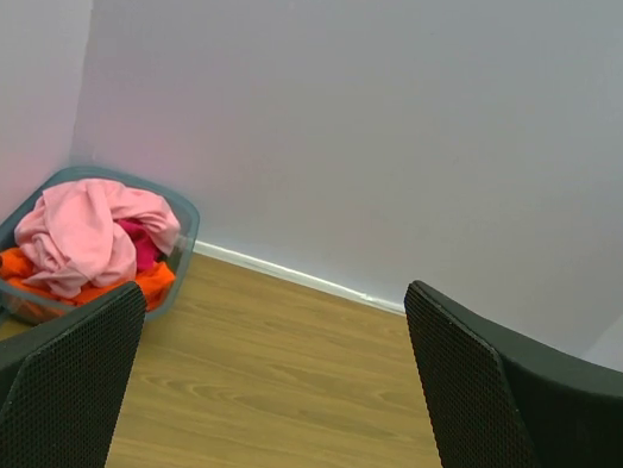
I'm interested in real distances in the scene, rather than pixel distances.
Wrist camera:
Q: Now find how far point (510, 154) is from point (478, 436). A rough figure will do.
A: I'd say 85cm.
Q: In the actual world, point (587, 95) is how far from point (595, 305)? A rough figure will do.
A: Estimated: 50cm.
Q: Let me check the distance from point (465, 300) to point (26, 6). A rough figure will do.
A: approx 93cm
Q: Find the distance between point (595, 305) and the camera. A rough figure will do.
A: 106cm.
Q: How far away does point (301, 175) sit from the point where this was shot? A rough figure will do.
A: Estimated at 85cm.
